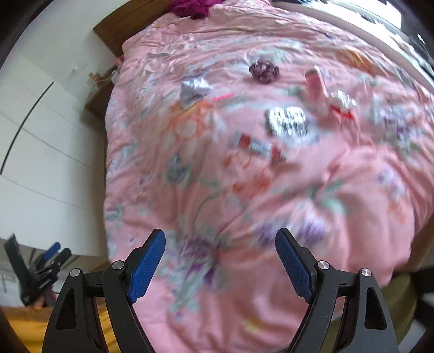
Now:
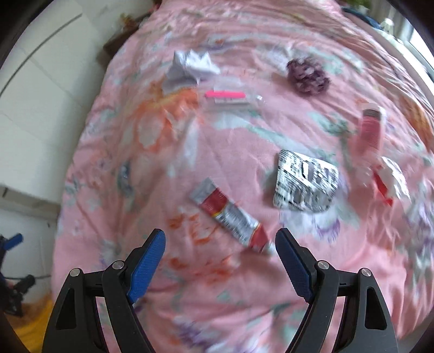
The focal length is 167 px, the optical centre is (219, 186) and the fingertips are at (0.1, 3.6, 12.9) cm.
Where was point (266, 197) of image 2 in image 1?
[268, 133]
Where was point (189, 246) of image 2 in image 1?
[240, 172]
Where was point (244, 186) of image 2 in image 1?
[255, 130]
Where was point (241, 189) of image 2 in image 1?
[254, 132]
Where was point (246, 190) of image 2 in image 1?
[257, 132]
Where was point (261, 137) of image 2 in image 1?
[253, 108]
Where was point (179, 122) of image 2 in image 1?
[205, 116]
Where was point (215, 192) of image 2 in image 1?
[242, 136]
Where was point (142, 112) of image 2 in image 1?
[175, 122]
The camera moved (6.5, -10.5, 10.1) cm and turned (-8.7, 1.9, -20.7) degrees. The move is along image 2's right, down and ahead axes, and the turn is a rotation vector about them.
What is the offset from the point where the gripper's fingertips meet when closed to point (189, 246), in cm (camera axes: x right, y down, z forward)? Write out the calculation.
In image 1: (240, 172)
Lens distortion: small
Corrected for the turn = (240, 172) rotated by (8.7, -1.9, 20.7) degrees = (243, 154)
Disparity in y = 154 - 246 = -92 px
Pixels from centre = 154 - 186 = -32 px
Depth = (focal length × move down - pixels from centre × move ahead) / disparity = (167 × (-10.5) - (-32) × 10.1) / (-92) = (-1753.5 - (-323.2)) / (-92) = -1430.3 / (-92) = 15.5 cm
Right of the camera ≈ -2.9 cm
Down from the camera ≈ 5.9 cm
Offset = (right, down, depth) - fingertips = (-2.9, 5.9, 15.5) - (0.1, 3.6, 12.9) = (-3.0, 2.3, 2.6) cm
Between the fingers? no
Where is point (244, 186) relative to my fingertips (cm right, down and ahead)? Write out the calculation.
In image 1: (255, 130)
Lens distortion: small
Corrected for the turn = (255, 130) rotated by (8.7, -1.9, 20.7) degrees = (274, 118)
Disparity in y = 118 - 186 = -68 px
Pixels from centre = 118 - 186 = -68 px
Depth = (focal length × move down - pixels from centre × move ahead) / disparity = (167 × (-10.5) - (-68) × 10.1) / (-68) = (-1753.5 - (-686.8)) / (-68) = -1066.7 / (-68) = 15.7 cm
Right of the camera = (x - centre x) × depth / focal length = (244 - 219) × 15.7 / 167 = 2.4 cm
Down from the camera = (y - centre y) × depth / focal length = (186 - 186) × 15.7 / 167 = 0.0 cm
Offset = (right, down, depth) - fingertips = (2.4, 0.0, 15.7) - (0.1, 3.6, 12.9) = (2.3, -3.6, 2.8) cm
Between the fingers? no
